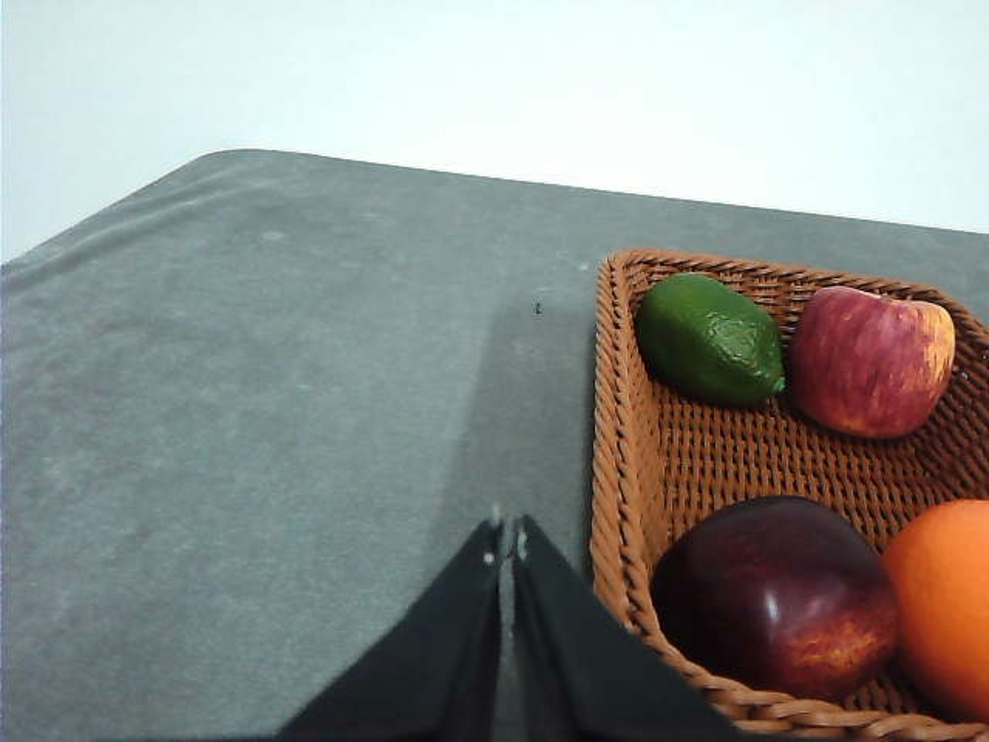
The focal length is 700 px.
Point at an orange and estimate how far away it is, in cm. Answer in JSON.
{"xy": [946, 602], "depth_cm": 20.4}
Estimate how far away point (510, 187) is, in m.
0.700
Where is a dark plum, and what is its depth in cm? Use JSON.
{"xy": [778, 595], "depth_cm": 19.2}
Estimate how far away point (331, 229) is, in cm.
56.2
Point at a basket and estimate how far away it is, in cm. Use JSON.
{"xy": [628, 449], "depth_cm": 24.1}
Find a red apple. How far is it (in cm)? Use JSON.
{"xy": [872, 357], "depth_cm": 31.7}
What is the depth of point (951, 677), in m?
0.203
